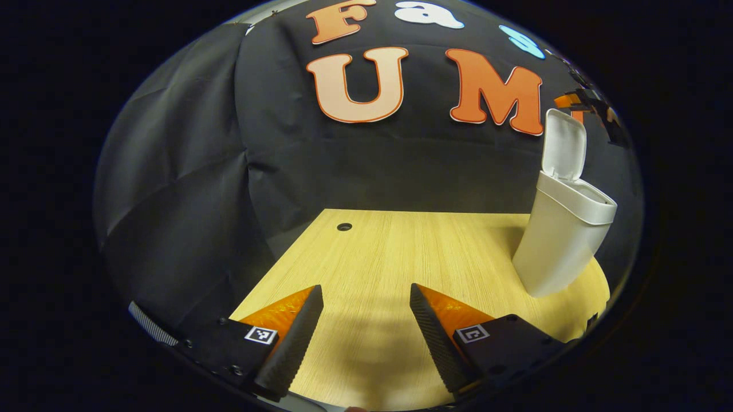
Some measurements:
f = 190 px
How much further from the lens than point x=375, y=321 is point x=227, y=167?
(A) 0.096 m
(B) 0.142 m
(C) 0.314 m
(D) 0.211 m
Answer:
A
i need the depth for point x=237, y=194
(A) 0.890 m
(B) 0.437 m
Answer:
B
Compute the norm of the vector from point x=460, y=102 to point x=302, y=272.
(A) 0.451 m
(B) 0.691 m
(C) 1.059 m
Answer:
B
